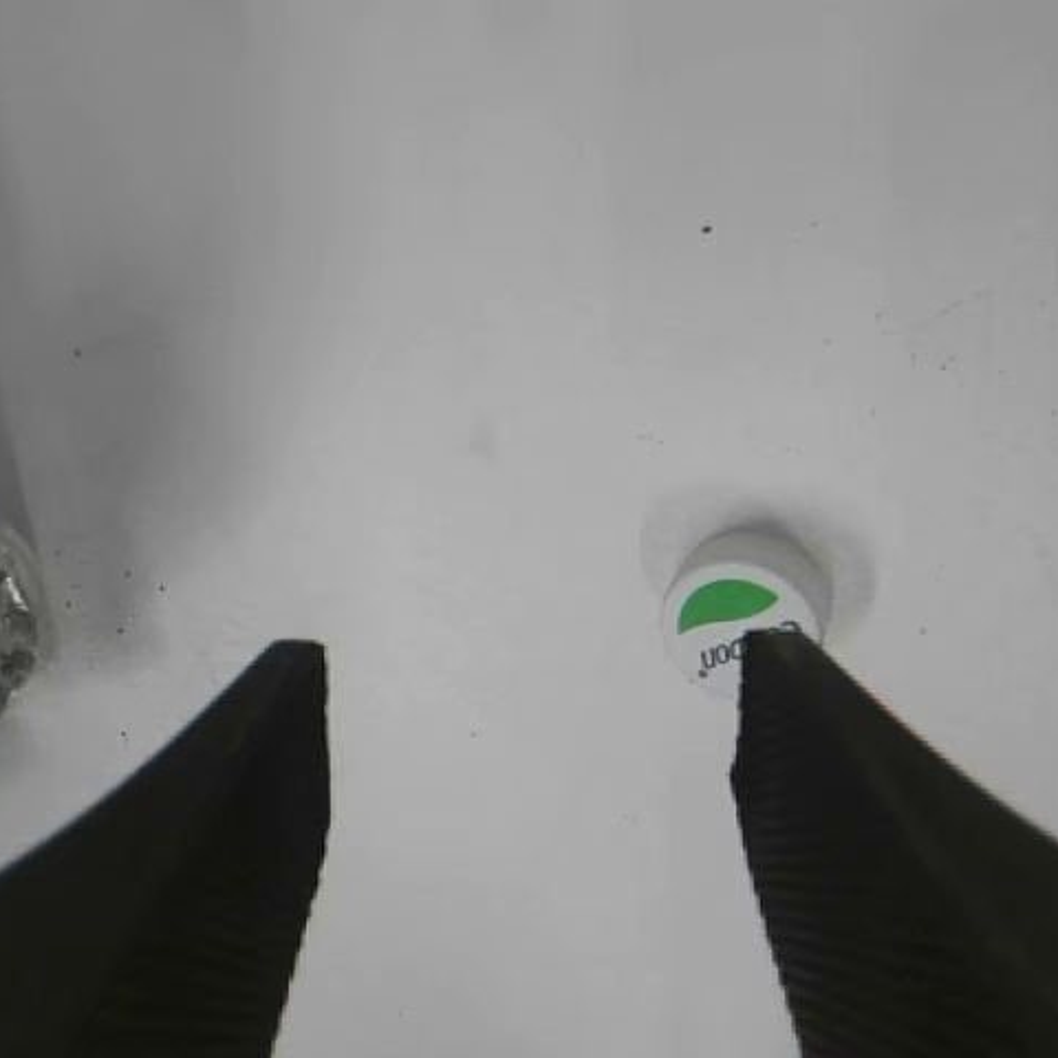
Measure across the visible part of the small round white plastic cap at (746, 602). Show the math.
Actual span ≈ 3.1 cm
Edge pixels: (672, 653), (809, 560)
Span in pixels = sqrt((809 - 672)^2 + (653 - 560)^2) = 166 px
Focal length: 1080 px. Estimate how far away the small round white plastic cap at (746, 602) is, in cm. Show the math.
Depth = focal length * actual span / span in pixels = 1080 * 3.1 / 166 = 20.2 cm
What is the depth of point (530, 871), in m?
0.265
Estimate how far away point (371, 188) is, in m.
0.212
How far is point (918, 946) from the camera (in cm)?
7.1
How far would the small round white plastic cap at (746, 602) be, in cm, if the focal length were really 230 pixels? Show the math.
Depth = focal length * actual span / span in pixels = 230 * 3.1 / 166 = 4.3 cm
